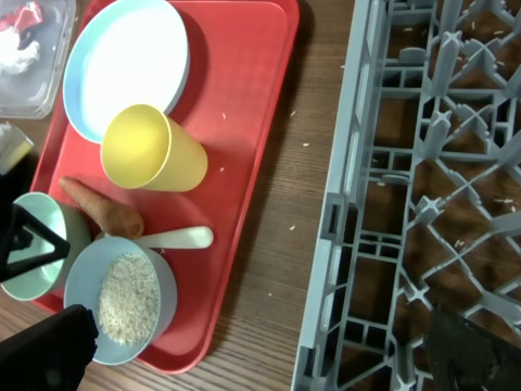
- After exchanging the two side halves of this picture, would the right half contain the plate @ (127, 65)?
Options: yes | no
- yes
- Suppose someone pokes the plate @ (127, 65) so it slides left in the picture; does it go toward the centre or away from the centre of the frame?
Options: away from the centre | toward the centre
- away from the centre
